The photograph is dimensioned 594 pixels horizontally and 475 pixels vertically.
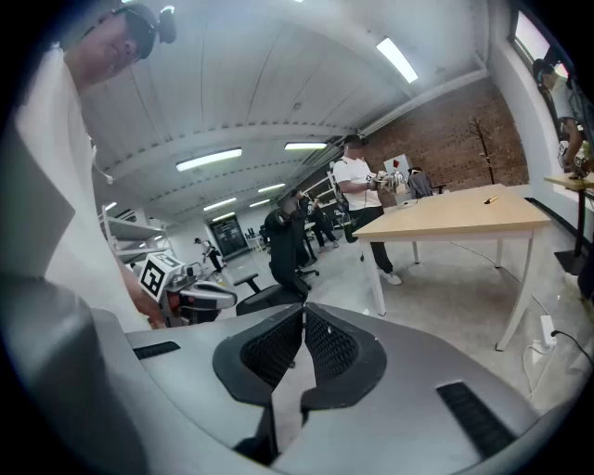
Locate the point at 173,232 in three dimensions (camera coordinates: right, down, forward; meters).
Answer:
(-4.797, -0.190, 4.201)

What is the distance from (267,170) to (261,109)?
241.6cm

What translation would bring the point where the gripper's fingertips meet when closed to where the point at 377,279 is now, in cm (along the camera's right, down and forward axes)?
(53.6, 24.3, 79.2)

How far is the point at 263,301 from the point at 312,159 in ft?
13.96

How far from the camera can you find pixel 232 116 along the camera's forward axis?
1564mm

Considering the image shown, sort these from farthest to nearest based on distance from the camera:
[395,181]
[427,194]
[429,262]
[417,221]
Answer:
[427,194], [429,262], [395,181], [417,221]

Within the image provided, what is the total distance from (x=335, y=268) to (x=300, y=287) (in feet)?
4.18

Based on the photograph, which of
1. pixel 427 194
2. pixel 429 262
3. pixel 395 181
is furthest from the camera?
pixel 427 194

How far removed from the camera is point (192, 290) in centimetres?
20.3

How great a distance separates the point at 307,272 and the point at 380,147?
3.45 meters

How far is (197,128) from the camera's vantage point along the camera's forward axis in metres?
1.45

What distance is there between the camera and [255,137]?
7.187 ft

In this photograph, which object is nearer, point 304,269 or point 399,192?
point 399,192

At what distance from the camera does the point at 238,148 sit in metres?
1.97

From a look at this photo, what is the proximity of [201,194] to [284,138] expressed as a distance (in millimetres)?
2967

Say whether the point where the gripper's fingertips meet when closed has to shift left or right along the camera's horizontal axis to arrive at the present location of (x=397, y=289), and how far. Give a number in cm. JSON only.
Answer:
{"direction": "right", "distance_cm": 91.1}

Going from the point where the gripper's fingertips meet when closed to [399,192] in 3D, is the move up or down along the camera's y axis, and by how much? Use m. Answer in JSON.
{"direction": "up", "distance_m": 0.427}

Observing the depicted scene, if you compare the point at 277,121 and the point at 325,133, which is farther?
the point at 325,133

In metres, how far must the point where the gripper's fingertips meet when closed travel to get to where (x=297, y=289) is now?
0.88

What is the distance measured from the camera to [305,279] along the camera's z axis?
2.10 metres

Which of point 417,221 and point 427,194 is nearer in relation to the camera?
point 417,221

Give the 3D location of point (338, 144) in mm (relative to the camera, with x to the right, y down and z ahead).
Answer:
(993, -2529, 3357)

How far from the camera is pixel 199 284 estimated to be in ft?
0.75

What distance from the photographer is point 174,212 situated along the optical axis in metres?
3.81

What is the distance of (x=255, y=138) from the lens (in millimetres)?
2230

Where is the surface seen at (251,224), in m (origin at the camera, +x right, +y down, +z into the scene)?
(-1.827, -0.495, 5.024)

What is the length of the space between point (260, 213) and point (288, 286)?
4.59m
